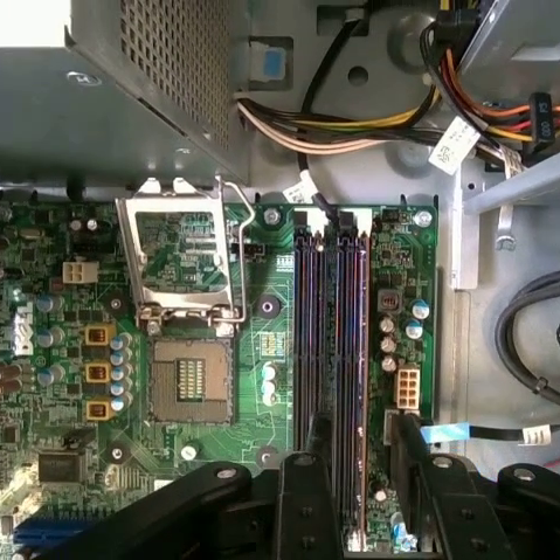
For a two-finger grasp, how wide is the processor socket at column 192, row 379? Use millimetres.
40 millimetres
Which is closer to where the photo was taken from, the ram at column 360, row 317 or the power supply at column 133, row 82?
The power supply
